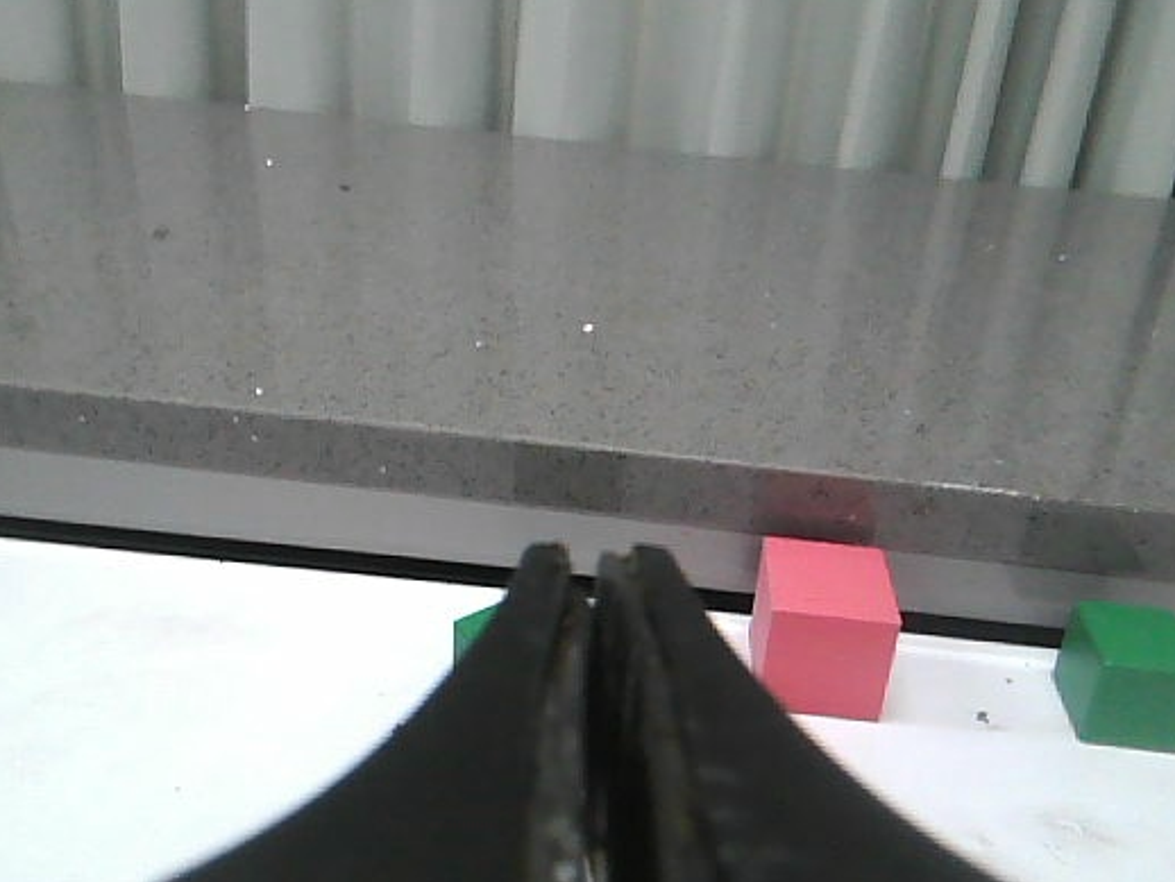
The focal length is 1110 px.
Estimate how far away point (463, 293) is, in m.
0.735
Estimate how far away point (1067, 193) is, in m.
1.103
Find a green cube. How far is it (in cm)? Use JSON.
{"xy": [1130, 672], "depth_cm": 51.5}
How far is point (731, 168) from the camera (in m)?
1.086
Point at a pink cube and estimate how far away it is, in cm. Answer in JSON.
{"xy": [826, 615], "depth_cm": 51.1}
